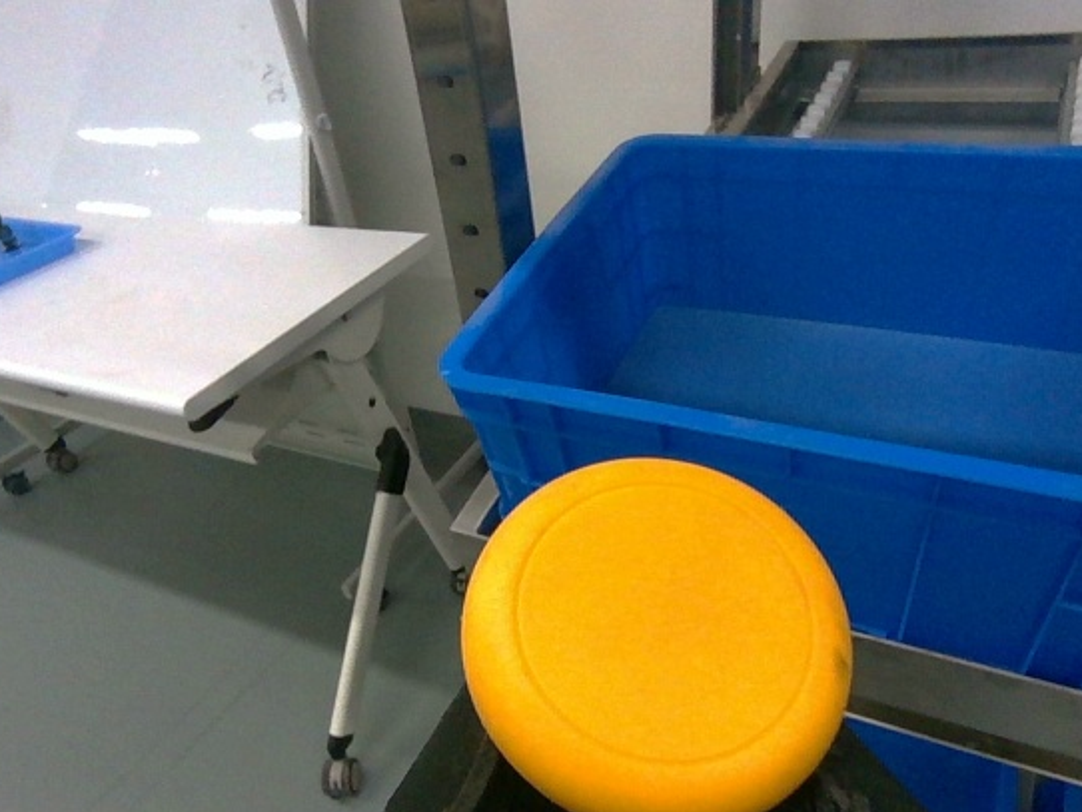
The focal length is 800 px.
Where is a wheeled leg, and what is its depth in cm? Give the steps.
Pixel: (342, 773)
Edges: (338, 799), (395, 430)
Size in the image = √((395 − 338)² + (799 − 430)²) = 373 px
Real size ≈ 57.6 cm
Depth = focal length × real size ÷ size in the image = 800 × 57.6 ÷ 373 = 123.5 cm
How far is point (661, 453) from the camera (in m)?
0.433
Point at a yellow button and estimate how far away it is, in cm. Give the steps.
Pixel: (657, 633)
Edges: (464, 647), (849, 647)
Size in the image = 849 − 464 = 385 px
Real size ≈ 3.6 cm
Depth = focal length × real size ÷ size in the image = 800 × 3.6 ÷ 385 = 7.5 cm
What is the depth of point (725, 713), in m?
0.068
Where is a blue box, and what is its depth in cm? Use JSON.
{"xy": [919, 340], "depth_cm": 65.5}
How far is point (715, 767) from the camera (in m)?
0.067
